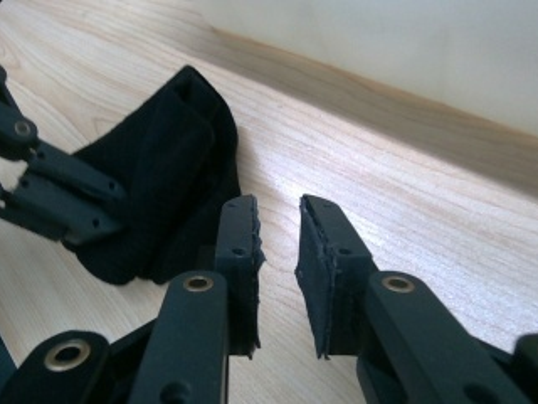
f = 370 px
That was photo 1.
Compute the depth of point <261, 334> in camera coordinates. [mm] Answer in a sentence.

Measured from the camera, point <261, 334> is 148 millimeters away.

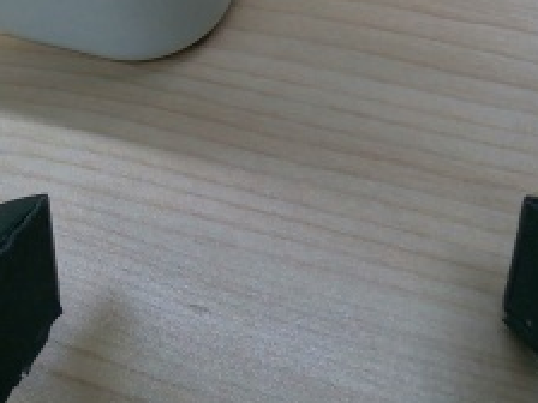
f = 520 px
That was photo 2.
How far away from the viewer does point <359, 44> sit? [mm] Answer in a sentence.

From the viewpoint of this photo, point <359, 44> is 136 millimeters away.

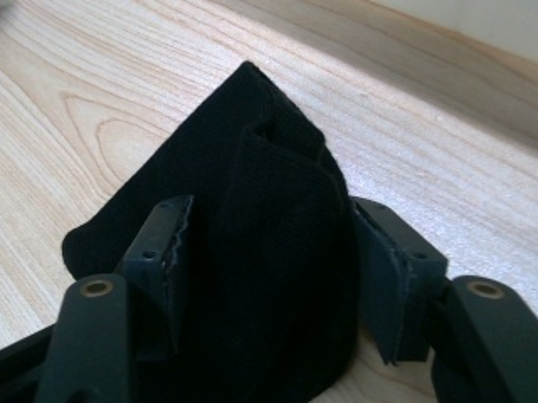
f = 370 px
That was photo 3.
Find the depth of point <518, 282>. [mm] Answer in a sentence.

From where the picture was taken, point <518, 282> is about 102 millimeters away.

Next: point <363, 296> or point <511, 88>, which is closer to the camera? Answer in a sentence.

Between point <363, 296> and point <511, 88>, the one more in the foreground is point <363, 296>.

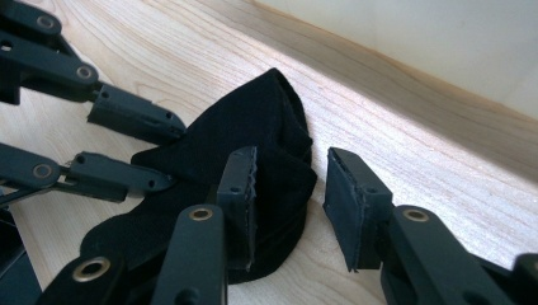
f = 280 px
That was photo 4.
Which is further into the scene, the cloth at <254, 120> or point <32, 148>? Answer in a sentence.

Checking the cloth at <254, 120> against point <32, 148>, the farther from the camera turns out to be point <32, 148>.

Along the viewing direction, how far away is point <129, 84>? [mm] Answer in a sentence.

The z-distance from the camera to point <129, 84> is 201 millimeters.

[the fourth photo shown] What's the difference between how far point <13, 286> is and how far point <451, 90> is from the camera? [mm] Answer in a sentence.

How much farther point <13, 286> is than point <451, 90> from the camera: 122 millimeters.

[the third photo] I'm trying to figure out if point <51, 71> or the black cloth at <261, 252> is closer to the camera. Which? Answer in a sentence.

Checking point <51, 71> against the black cloth at <261, 252>, the one with less depth is the black cloth at <261, 252>.

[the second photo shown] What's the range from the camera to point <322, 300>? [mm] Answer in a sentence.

Seen from the camera, point <322, 300> lies at a depth of 107 millimeters.

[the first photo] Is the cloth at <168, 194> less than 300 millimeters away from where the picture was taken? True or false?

true

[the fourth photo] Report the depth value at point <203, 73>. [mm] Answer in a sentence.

Seen from the camera, point <203, 73> lies at a depth of 179 millimeters.

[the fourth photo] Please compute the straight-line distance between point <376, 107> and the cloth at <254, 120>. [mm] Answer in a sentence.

Measured in 3D, the distance from point <376, 107> to the cloth at <254, 120> is 62 millimeters.

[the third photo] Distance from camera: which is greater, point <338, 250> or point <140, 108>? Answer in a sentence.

Of point <338, 250> and point <140, 108>, the more distant from the viewpoint is point <140, 108>.

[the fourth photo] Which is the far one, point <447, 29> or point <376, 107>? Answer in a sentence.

When point <447, 29> and point <376, 107> are compared by camera distance, the farther is point <376, 107>.

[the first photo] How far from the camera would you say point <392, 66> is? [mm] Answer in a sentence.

In camera coordinates, point <392, 66> has a depth of 155 millimeters.

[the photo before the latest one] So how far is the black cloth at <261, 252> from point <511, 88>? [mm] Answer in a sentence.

The direct distance between the black cloth at <261, 252> and point <511, 88> works out to 92 millimeters.

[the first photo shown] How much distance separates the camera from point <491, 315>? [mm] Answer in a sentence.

Looking through the camera, point <491, 315> is about 127 millimeters away.

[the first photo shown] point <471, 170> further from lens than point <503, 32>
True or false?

true

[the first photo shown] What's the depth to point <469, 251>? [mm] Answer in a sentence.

Point <469, 251> sits 137 millimeters from the camera.

